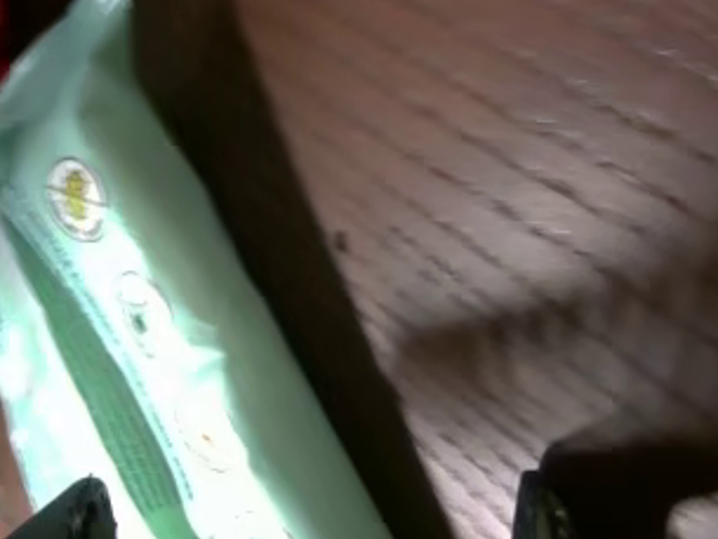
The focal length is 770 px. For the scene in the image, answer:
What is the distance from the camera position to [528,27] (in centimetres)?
8.5

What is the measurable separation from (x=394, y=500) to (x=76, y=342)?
55 millimetres

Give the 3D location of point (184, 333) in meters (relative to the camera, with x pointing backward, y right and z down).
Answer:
(-0.105, -0.024, 0.009)

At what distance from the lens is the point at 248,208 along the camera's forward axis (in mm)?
120

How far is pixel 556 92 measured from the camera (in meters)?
0.085

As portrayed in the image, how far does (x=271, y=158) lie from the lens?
0.114 m

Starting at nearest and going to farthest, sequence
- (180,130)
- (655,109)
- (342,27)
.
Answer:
(655,109)
(342,27)
(180,130)

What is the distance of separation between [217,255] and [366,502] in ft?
0.135

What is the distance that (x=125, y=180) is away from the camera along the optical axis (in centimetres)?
10.5

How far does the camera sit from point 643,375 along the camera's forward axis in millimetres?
85

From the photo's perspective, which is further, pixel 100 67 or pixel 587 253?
pixel 100 67

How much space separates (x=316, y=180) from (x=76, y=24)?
0.043 meters

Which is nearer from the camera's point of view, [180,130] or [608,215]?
[608,215]

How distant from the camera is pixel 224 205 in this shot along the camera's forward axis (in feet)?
0.404

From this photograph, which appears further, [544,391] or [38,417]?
[38,417]

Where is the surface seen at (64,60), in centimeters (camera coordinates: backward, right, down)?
(-11.0, -4.4, -3.1)

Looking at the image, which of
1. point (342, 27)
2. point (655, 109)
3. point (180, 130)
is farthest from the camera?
point (180, 130)

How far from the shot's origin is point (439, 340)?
10.1 centimetres

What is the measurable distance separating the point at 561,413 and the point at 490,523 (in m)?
0.020

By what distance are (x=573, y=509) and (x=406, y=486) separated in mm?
25

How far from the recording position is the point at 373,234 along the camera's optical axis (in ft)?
0.343

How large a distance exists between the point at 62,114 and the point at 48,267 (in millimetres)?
26

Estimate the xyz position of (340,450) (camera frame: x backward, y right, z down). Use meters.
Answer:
(-0.110, -0.003, 0.026)
